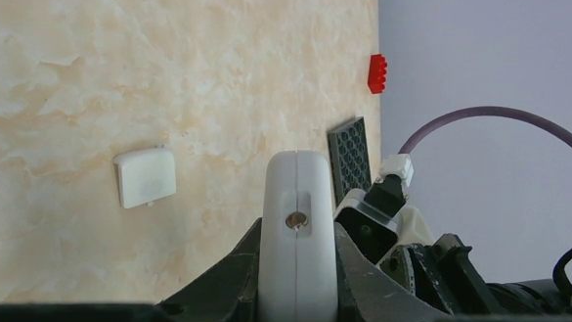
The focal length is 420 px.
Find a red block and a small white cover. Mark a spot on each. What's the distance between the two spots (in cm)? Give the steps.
Red block: pixel (377, 72), depth ≈ 75.5 cm
Small white cover: pixel (146, 177), depth ≈ 29.1 cm
Gap across the image ≈ 31.0 cm
Depth gap = 75.5 − 29.1 = 46.4 cm
Distance = √(gap across the image² + depth gap²) = √(31.0² + 46.4²) = 55.8 cm
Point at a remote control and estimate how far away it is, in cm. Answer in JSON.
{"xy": [297, 226], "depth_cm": 9.7}
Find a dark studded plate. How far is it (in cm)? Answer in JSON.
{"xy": [352, 153], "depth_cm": 64.4}
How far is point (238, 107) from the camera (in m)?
0.396
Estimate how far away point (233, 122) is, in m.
0.390
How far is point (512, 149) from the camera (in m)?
0.762
